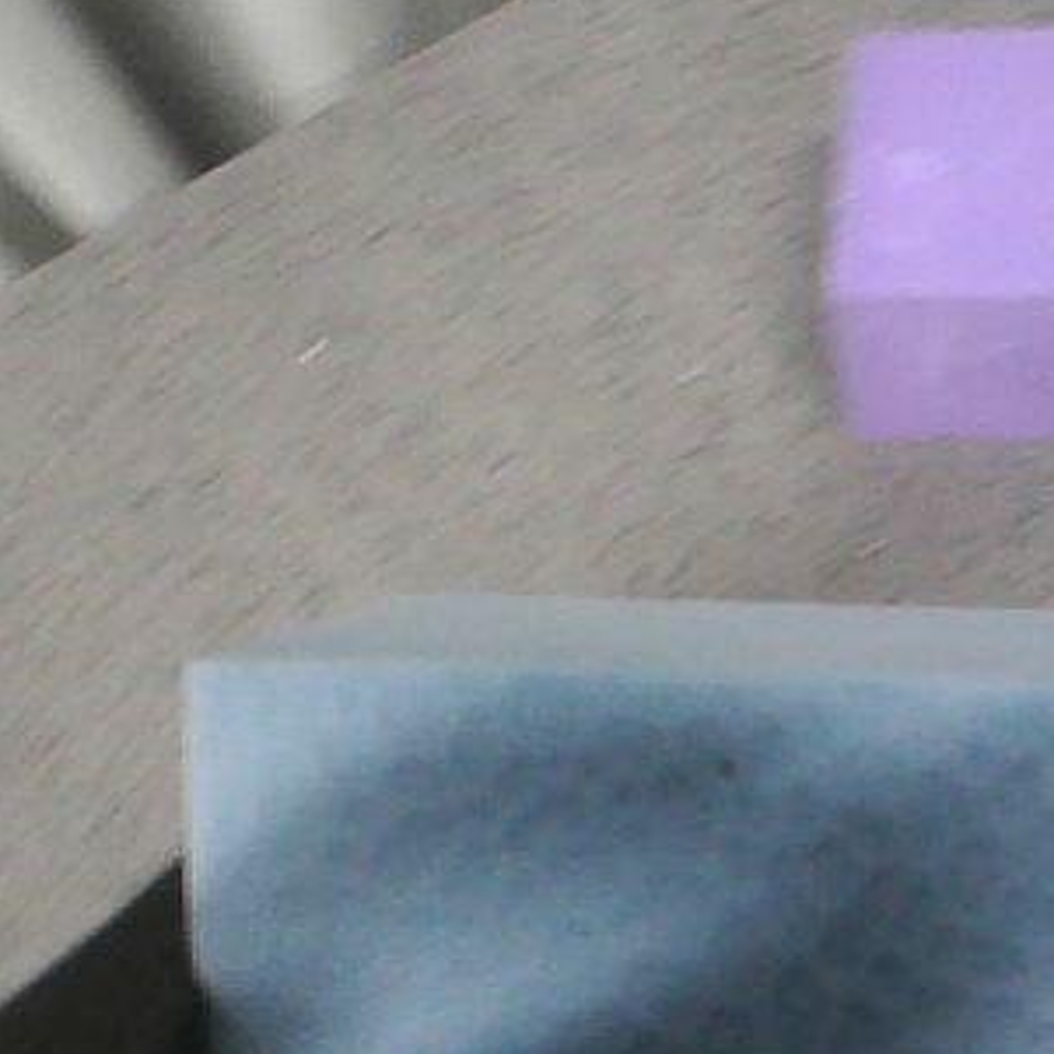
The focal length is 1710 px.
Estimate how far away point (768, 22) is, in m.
0.418
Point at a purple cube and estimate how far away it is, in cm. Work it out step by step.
Pixel: (999, 166)
Opposite edges: (996, 29), (996, 435)
Size in the image = 435 - 29 = 406 px
Real size: about 8.1 cm
Depth = focal length * real size / size in the image = 1710 * 8.1 / 406 = 34.1 cm
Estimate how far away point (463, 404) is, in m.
0.385
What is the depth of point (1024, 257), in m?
0.313
